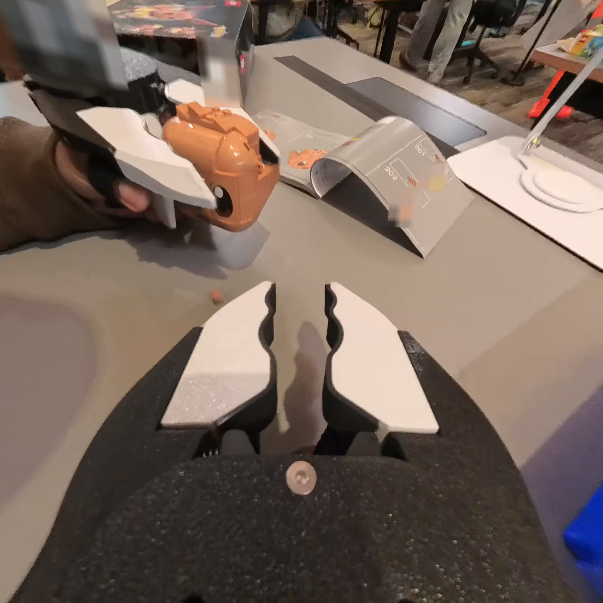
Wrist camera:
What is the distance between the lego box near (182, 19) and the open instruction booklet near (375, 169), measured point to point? Approx. 435 mm
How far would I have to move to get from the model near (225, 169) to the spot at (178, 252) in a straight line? Approx. 121 mm
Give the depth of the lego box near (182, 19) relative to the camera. Approx. 396 mm
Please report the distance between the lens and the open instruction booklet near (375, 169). Approx. 241 mm
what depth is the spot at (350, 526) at Approx. 44 mm
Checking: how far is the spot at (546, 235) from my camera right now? Approx. 261 mm
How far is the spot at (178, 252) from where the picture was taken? Approx. 239 mm
